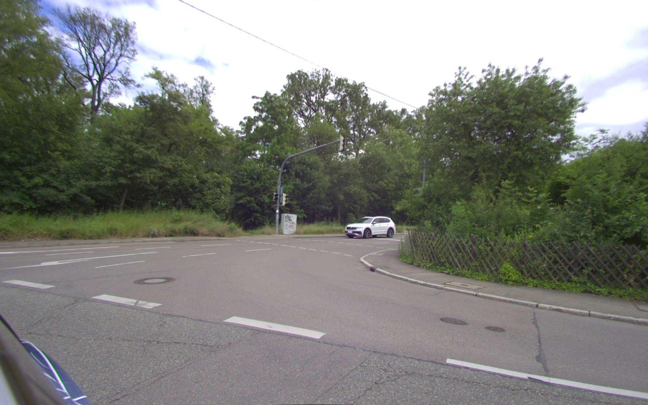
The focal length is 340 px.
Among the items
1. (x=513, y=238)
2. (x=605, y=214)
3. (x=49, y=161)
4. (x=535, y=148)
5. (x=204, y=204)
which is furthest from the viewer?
(x=204, y=204)

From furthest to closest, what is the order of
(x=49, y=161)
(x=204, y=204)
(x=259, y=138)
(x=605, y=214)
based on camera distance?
(x=259, y=138)
(x=204, y=204)
(x=49, y=161)
(x=605, y=214)

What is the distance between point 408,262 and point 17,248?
50.4 feet

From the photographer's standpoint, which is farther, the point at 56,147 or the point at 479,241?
the point at 56,147

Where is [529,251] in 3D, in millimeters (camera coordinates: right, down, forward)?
(5042, 1166, 8072)

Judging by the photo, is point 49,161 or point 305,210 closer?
point 49,161

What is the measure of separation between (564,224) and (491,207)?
8.47ft

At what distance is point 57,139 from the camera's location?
19.7 metres

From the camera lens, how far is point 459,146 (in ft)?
41.7

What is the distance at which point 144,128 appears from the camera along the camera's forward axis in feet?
68.1

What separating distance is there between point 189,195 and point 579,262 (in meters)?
22.7

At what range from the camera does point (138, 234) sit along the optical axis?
18352 millimetres

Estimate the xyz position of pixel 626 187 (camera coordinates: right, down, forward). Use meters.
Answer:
(7.17, -0.31, 7.85)

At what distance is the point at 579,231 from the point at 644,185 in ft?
8.01

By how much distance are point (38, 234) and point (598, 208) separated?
2097 cm

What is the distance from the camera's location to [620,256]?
7.10m

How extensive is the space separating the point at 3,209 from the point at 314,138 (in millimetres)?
25936

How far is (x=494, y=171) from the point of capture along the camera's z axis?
478 inches

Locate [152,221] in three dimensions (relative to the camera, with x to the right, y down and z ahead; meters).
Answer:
(-10.03, 1.17, 20.26)

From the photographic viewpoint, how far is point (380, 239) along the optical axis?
25617 mm

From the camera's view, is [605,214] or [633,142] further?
[633,142]

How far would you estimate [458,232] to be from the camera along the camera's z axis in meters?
10.6

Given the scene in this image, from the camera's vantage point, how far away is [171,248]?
1503 cm
